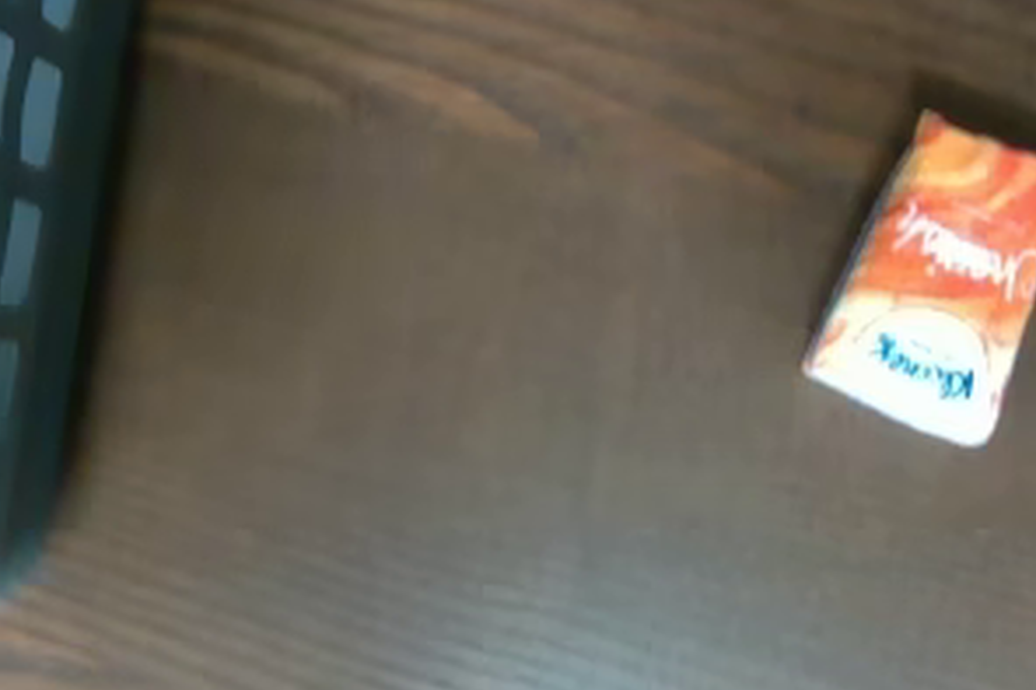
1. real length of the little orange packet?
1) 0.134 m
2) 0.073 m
2) 0.073 m
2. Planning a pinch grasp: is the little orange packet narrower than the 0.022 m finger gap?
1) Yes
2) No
2) No
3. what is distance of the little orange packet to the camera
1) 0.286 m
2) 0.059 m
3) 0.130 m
1) 0.286 m
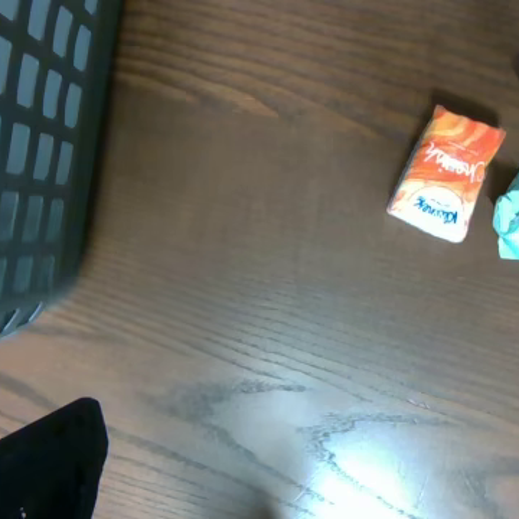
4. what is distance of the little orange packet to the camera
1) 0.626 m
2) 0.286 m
2) 0.286 m
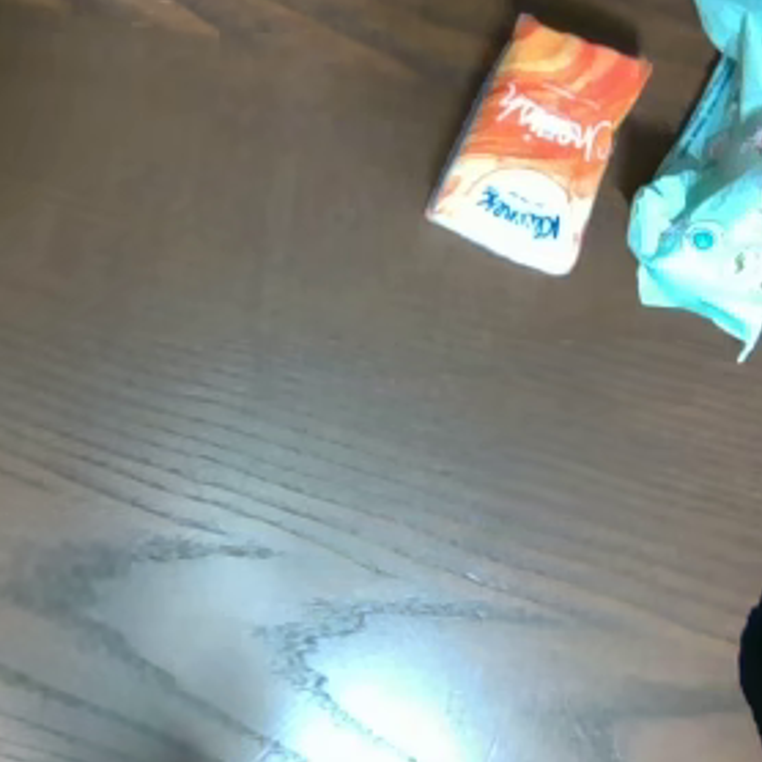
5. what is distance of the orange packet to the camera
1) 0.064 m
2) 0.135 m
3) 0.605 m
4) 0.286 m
4) 0.286 m
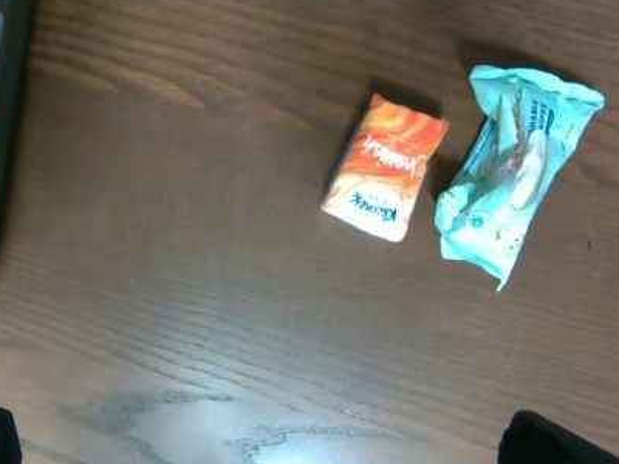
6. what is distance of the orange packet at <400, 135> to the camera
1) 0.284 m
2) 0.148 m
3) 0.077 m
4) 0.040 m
1) 0.284 m
